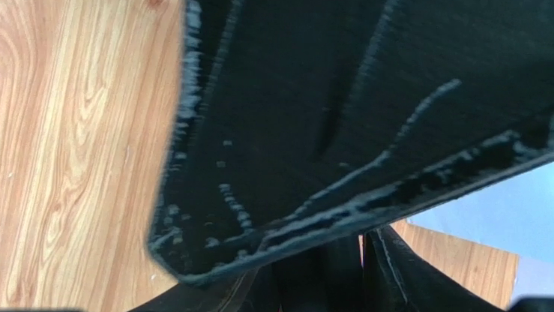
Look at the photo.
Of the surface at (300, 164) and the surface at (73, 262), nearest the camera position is the surface at (300, 164).
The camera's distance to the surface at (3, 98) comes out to 372 mm.
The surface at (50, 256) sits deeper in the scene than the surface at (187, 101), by 329 mm.
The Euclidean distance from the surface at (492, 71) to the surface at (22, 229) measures 406 mm.
